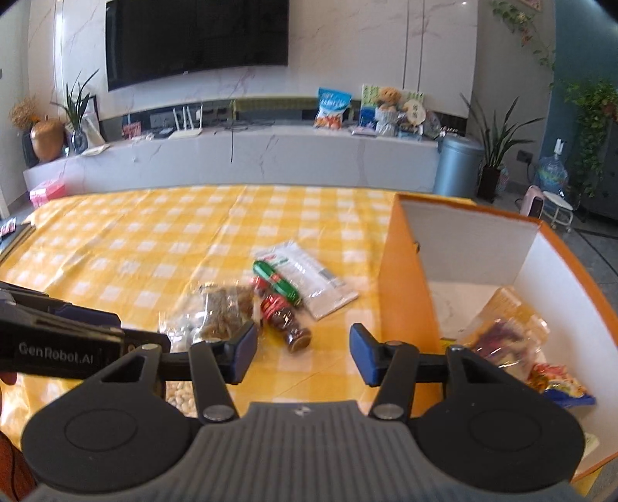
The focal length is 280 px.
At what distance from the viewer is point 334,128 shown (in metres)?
1.590

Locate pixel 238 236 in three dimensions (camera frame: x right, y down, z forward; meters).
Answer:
(-0.101, -0.037, 0.438)

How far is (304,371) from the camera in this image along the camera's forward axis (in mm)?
255

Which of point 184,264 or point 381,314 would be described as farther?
point 184,264

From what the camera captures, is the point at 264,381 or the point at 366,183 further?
the point at 366,183

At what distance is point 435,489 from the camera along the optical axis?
3.3cm

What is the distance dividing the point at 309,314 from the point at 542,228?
0.319 m

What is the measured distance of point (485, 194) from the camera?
1.616 meters

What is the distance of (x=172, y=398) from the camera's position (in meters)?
0.201

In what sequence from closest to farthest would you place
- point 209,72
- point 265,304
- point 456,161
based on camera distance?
point 265,304 → point 456,161 → point 209,72

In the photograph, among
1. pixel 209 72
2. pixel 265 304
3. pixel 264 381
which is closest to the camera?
pixel 264 381

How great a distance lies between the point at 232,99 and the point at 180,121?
0.366m

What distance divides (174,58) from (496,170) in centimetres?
215.4

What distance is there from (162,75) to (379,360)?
6.390ft

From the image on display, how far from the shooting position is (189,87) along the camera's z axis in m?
1.498

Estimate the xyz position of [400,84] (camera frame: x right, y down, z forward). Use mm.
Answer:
(587, -1080, 1471)

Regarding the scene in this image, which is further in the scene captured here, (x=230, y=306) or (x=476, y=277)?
(x=476, y=277)

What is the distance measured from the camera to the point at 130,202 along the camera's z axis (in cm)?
54.1

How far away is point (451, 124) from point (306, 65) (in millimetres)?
1007

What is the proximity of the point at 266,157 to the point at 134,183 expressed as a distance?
89.8cm

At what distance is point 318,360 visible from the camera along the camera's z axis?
265 mm

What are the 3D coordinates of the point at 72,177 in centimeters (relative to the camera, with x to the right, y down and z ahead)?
(-171.6, -61.7, 156.1)

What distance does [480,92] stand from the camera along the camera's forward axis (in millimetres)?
1420
